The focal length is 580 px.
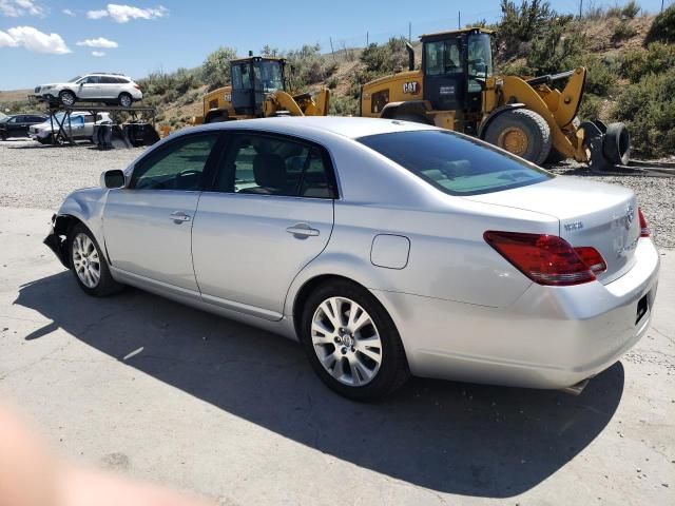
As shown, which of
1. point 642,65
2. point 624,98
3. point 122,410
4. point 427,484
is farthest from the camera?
point 642,65

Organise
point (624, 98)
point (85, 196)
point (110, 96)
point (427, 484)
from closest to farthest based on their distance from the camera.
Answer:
point (427, 484)
point (85, 196)
point (624, 98)
point (110, 96)

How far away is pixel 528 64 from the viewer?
81.3ft

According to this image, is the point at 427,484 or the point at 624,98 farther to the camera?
the point at 624,98

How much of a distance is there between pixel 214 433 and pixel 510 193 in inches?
81.1

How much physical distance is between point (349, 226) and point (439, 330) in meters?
0.76

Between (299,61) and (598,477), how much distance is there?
42.5 meters

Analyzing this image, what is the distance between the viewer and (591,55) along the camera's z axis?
2420cm

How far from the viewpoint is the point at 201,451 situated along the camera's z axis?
298 cm

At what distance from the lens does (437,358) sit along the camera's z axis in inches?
119

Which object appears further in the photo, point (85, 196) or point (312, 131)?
point (85, 196)

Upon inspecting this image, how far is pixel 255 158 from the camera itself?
3971 mm

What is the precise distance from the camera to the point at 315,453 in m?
2.95

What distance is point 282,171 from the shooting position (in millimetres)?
3750

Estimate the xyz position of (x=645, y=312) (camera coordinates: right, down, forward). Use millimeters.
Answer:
(1671, 323, 3158)

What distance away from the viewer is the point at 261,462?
2891 millimetres

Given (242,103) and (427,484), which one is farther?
(242,103)

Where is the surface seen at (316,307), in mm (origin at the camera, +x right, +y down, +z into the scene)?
(-121, 319, 3428)

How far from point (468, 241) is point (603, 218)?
72 cm

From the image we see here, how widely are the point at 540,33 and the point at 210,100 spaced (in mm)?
17332

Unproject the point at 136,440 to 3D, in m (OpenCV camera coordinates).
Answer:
(-1.07, 0.99, 3.09)

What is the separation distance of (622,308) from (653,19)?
29621 millimetres

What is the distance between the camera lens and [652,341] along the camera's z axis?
4074 millimetres
